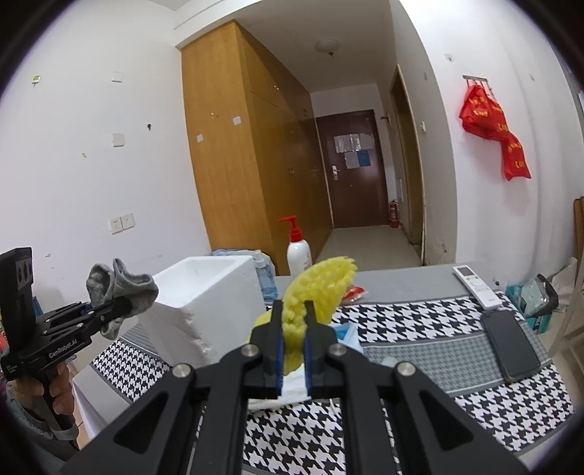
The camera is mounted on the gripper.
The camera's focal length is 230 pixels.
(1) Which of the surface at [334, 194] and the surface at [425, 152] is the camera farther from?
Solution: The surface at [334, 194]
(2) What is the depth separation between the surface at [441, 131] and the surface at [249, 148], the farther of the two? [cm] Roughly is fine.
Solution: 40 cm
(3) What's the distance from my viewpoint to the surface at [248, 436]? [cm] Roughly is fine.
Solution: 21 cm
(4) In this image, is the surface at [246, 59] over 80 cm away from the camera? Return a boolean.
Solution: True
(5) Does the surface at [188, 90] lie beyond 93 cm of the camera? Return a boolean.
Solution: True
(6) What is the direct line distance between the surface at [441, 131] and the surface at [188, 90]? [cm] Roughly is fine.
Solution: 196 cm
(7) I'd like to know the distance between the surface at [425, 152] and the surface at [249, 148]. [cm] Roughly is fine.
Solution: 142 cm
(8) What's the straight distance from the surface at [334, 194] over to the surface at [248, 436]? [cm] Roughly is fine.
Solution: 393 cm
